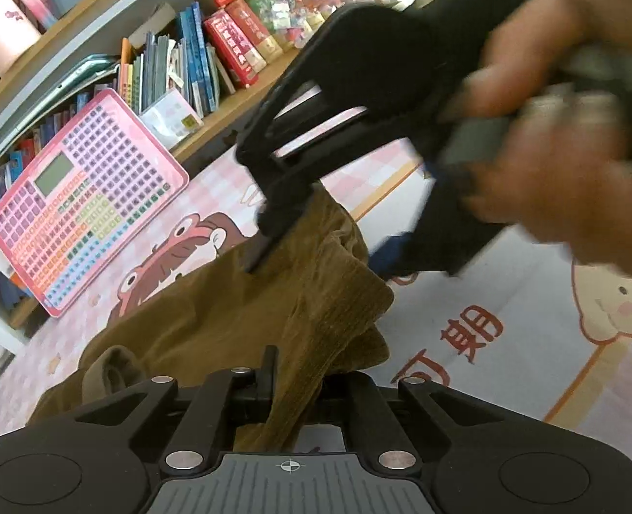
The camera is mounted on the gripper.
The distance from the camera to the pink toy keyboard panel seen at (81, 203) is 17.7 in.
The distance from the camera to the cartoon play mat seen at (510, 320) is 6.4 in.
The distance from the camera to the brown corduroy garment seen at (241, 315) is 9.3 in.
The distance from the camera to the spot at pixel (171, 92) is 19.3 in.
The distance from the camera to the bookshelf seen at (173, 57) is 19.0 in.
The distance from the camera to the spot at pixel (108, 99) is 17.5 in.
